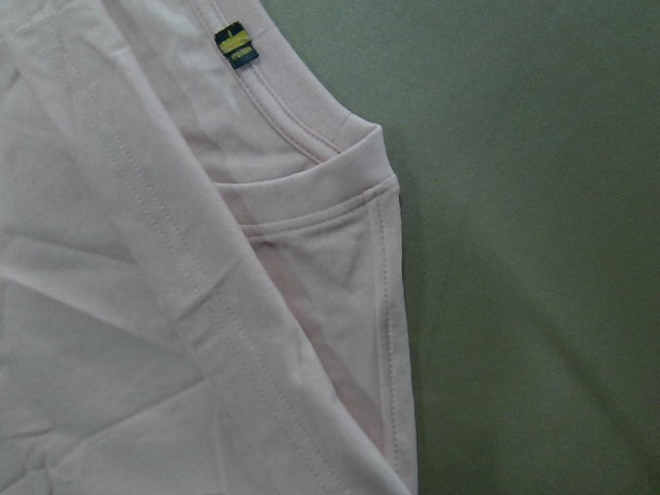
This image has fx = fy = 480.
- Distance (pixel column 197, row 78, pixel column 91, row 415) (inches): 5.2
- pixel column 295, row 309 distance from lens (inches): 6.9
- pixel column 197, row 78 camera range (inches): 7.3
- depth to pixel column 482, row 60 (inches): 7.0
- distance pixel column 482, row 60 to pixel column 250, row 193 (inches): 3.9
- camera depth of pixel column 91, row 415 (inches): 6.9
